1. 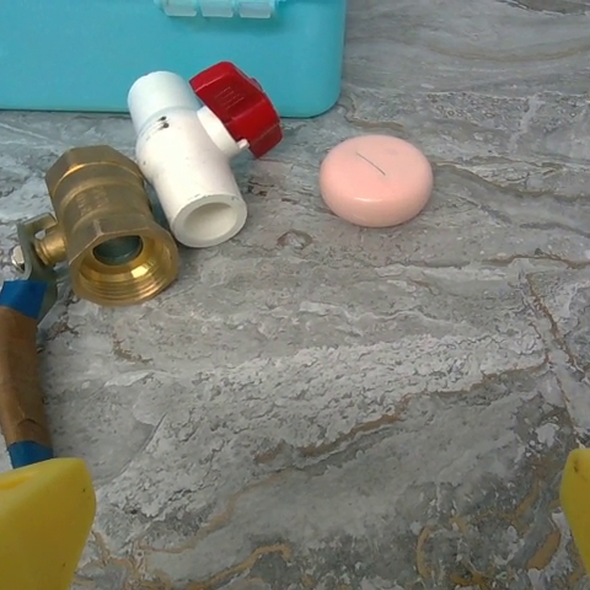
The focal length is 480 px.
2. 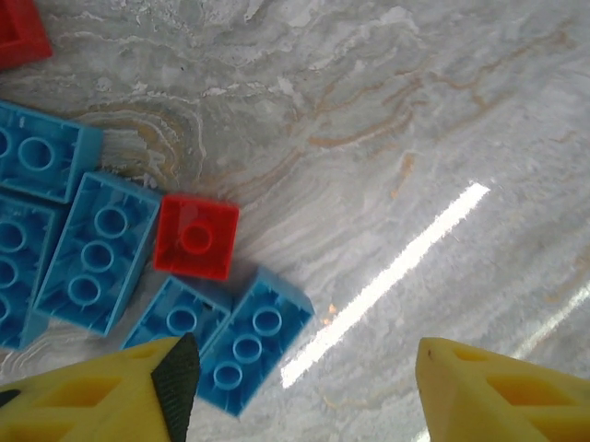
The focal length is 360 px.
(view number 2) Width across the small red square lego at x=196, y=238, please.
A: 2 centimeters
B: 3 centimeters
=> B
